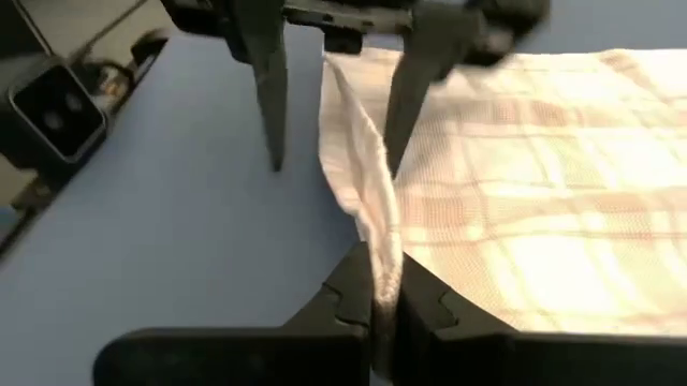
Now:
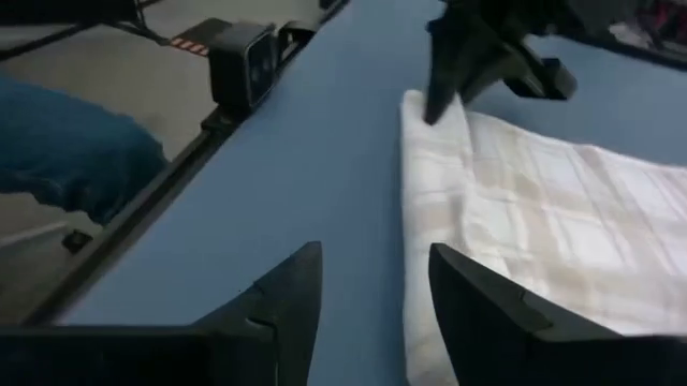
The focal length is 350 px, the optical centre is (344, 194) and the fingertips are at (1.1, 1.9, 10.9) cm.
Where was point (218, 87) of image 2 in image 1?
[8, 147]
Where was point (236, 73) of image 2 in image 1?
[13, 126]
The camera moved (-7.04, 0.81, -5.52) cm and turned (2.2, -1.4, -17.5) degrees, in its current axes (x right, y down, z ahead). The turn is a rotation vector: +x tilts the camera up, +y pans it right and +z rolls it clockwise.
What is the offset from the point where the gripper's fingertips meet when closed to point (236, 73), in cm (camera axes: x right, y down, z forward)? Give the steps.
Same point in image 1: (13, 126)
Lens distortion: small
Corrected for the turn = (13, 126) rotated by (-2.2, 1.4, 17.5) degrees = (65, 49)
Disparity in x = 65 − 236 = -171 px
Pixels from centre = 65 − 344 = -279 px
Depth = (focal length × move right − pixels from centre × move ahead) ÷ disparity = (350 × (-7.04) − (-279) × (-5.52)) ÷ (-171) = (-2464 − 1540.08) ÷ (-171) = -4004.08 ÷ (-171) = 23.4 cm
Right of the camera = (x − centre x) × depth ÷ focal length = (236 − 344) × 23.4 ÷ 350 = -7.2 cm
Down from the camera = (y − centre y) × depth ÷ focal length = (73 − 194) × 23.4 ÷ 350 = -8.1 cm
From the fingertips = (right, down, depth) − fingertips = (-7.2, -8.1, 23.4) − (1.1, 1.9, 10.9) = (-8.3, -10.0, 12.5) cm
Between the fingers? no
